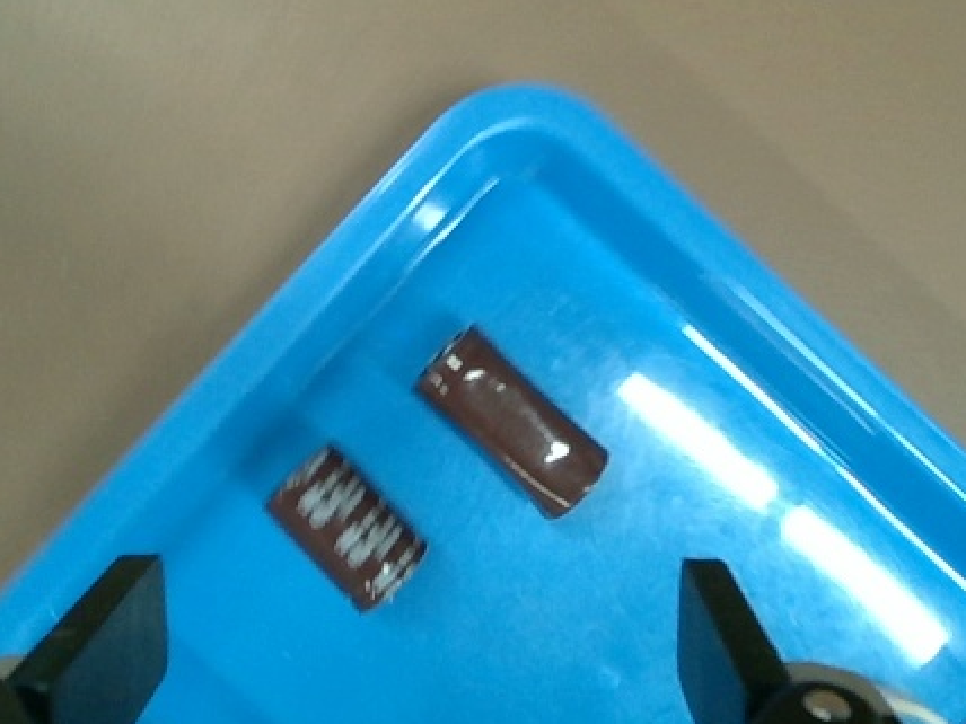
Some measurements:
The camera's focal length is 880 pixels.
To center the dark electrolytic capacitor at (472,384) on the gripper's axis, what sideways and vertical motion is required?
Right by 0.9 cm, up by 2.0 cm
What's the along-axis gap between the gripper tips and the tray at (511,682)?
Around 11.9 cm
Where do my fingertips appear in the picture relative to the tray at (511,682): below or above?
Above
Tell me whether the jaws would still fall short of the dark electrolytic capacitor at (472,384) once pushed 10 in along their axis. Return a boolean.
False
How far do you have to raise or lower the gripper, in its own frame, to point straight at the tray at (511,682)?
Down by 8.4 cm
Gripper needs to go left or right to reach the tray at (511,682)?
Right
